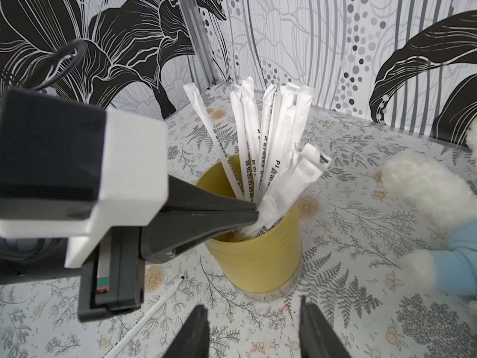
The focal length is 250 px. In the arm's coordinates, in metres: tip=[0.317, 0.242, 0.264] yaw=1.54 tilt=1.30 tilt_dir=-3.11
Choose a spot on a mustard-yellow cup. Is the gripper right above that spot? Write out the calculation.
Mustard-yellow cup: at (259, 263)
Spot straight below the gripper: below the image
Error right in the image: about -0.021 m
Error up in the image: about 0.094 m
Image right, in the arm's axes = (cos(yaw), sin(yaw)) = (cos(1.54), sin(1.54)) = (0.031, 1.000)
Image up, in the arm's axes = (-sin(yaw), cos(yaw)) = (-1.000, 0.031)
Move = error right * image right + error up * image up = -0.021 * (0.031, 1.000) + 0.094 * (-1.000, 0.031) = (-0.095, -0.018) m
Goal = tip + move = (0.317, 0.242) + (-0.095, -0.018) = (0.222, 0.224) m
Distance to move = sqrt((-0.095)^2 + (-0.018)^2) = 0.097 m
Lined up (within 0.02 m)? 0.097 >= 0.02, so no
